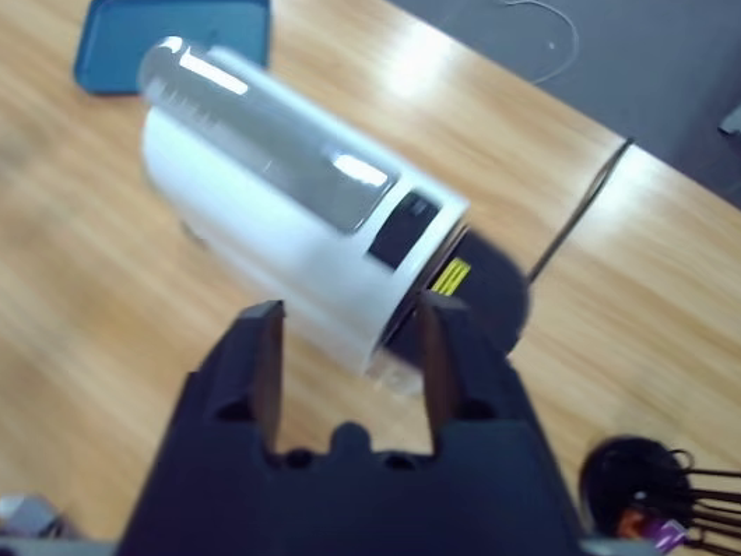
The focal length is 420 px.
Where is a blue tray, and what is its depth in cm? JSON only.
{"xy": [130, 18], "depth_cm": 53.2}
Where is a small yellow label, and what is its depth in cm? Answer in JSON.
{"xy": [456, 270], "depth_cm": 27.4}
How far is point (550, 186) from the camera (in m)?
0.48
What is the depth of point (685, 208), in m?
0.47
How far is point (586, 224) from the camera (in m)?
0.47
